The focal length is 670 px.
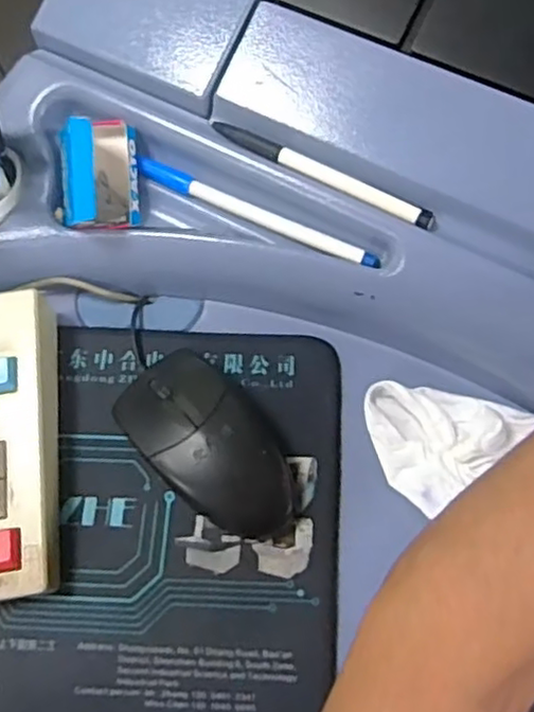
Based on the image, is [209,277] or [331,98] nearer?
[331,98]

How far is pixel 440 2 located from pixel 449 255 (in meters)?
0.139

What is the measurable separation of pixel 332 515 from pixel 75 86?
0.284 metres

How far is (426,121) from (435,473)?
0.617ft

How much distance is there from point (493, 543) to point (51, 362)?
0.253 metres

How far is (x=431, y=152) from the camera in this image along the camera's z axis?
353 millimetres

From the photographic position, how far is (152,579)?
36.0 cm

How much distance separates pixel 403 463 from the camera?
36.9 cm

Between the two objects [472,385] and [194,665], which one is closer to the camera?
[194,665]

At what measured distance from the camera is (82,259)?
397mm

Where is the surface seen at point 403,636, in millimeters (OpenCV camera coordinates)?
(48, 97, 244)

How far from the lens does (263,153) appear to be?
36.7cm

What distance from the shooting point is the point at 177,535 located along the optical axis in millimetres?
366

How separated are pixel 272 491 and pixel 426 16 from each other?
0.267 m

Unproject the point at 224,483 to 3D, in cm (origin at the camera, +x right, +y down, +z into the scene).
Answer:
(-2.1, 6.3, 35.2)

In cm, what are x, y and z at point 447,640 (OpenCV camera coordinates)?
(6.2, 9.5, 23.7)

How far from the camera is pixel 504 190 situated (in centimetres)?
34.3

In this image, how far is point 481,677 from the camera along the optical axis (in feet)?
0.765

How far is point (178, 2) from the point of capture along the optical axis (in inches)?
14.81

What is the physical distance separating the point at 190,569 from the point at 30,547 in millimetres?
80

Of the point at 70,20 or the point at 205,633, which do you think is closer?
the point at 205,633
